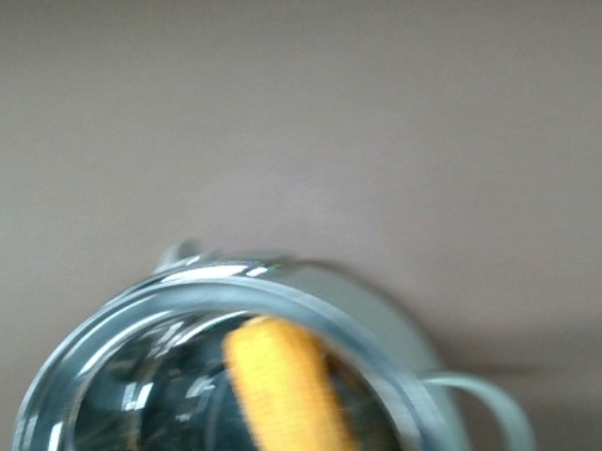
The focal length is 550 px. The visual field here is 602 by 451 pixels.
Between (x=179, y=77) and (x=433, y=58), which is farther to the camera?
(x=179, y=77)

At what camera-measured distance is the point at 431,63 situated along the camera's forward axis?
38.1cm

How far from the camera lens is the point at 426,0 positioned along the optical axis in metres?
0.384

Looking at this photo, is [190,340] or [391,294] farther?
[391,294]

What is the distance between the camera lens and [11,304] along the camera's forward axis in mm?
451

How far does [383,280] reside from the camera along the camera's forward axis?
0.379m

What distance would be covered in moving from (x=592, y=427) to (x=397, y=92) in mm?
264

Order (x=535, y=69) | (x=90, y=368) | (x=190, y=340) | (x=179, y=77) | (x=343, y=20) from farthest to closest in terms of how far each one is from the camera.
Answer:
1. (x=179, y=77)
2. (x=343, y=20)
3. (x=535, y=69)
4. (x=190, y=340)
5. (x=90, y=368)

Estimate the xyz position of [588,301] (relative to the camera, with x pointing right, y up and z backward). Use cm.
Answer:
(19.0, -5.0, -34.5)

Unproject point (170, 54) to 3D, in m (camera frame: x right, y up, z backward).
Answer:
(-0.098, 0.129, -0.429)

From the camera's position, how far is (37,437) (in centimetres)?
28.2

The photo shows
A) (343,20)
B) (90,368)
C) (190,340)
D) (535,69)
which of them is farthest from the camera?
(343,20)

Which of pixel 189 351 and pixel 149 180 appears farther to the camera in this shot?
pixel 149 180

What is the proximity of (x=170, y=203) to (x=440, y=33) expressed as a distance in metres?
0.231

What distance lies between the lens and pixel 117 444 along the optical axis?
12.54 inches

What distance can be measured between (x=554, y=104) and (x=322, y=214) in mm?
173

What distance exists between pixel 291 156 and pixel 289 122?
25 millimetres

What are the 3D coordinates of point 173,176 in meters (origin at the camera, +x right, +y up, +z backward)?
(-0.095, 0.037, -0.423)

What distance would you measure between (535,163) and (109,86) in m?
0.322

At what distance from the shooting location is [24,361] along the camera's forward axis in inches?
17.52

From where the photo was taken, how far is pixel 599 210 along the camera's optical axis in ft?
1.139

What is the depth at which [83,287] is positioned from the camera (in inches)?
17.15

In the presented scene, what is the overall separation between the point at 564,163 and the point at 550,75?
0.060m
